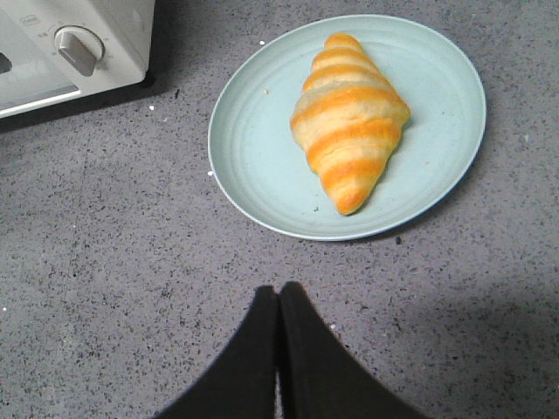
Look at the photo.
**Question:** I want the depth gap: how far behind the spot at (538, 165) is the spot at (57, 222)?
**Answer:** 86 mm

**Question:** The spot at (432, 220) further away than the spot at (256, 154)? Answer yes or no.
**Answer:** No

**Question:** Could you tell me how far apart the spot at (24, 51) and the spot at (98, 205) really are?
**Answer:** 142 mm

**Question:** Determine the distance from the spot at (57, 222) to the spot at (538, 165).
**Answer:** 377 mm

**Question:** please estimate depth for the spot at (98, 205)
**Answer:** 370 mm

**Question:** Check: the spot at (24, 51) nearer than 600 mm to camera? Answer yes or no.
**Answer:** Yes

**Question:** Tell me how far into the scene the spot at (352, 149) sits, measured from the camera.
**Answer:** 287 mm

